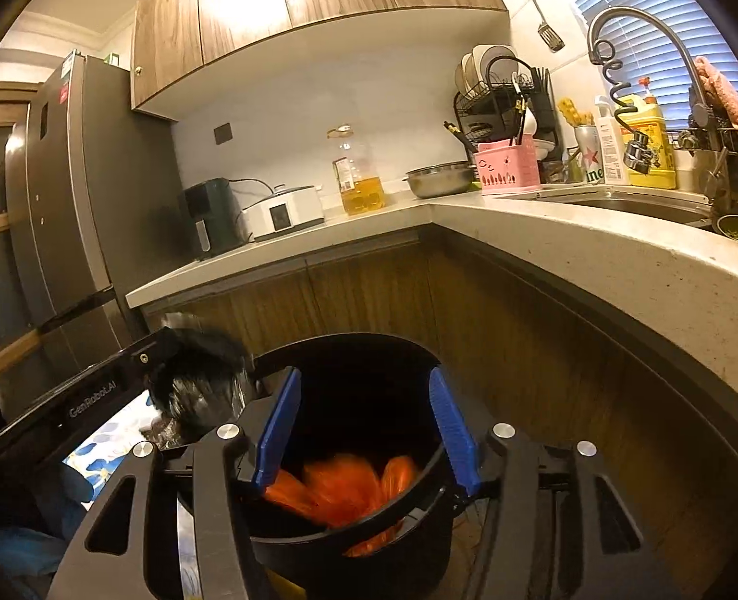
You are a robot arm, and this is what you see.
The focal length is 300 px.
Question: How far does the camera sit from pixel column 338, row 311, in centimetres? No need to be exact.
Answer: 79 cm

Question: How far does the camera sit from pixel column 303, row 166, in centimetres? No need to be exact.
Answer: 116 cm

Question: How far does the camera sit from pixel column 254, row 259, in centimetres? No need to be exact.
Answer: 73 cm

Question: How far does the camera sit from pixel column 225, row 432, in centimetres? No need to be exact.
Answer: 7 cm

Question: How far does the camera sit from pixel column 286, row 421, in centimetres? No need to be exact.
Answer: 9 cm

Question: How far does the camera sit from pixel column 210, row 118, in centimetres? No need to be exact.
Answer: 107 cm

